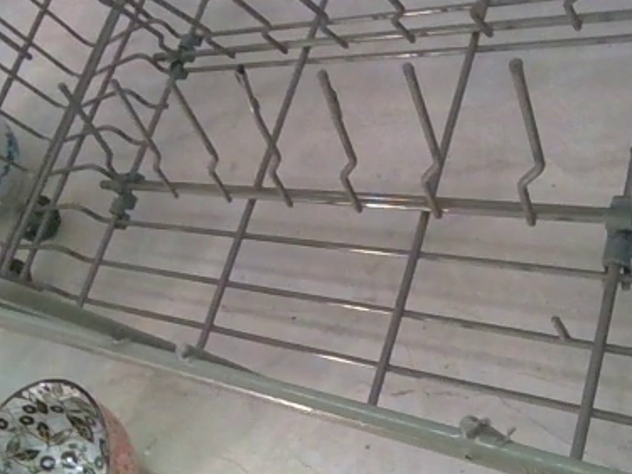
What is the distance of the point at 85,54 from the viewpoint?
60.7 cm

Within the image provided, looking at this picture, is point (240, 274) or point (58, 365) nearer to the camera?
point (240, 274)

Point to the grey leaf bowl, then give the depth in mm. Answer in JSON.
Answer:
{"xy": [46, 466], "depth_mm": 379}

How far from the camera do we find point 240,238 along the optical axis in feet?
1.353

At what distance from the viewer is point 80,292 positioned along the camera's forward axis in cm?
46.9

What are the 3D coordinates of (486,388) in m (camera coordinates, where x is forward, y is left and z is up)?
(0.298, -0.078, -0.069)

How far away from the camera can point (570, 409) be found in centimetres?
27.7

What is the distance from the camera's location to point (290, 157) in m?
0.424

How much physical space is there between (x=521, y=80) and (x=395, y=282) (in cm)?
12.7

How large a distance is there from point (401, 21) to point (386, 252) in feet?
0.538

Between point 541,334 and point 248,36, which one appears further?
point 248,36

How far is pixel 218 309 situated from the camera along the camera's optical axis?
1.304 feet

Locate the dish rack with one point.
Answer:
[465, 432]

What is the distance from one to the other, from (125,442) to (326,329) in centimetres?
12.2

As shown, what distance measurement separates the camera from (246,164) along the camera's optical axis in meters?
0.442

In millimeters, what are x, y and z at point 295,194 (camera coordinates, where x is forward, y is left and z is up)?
(403, 12, 25)

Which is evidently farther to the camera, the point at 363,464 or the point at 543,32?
the point at 543,32

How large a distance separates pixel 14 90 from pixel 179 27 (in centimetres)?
20.7

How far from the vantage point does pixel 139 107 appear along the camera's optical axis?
53.0 cm
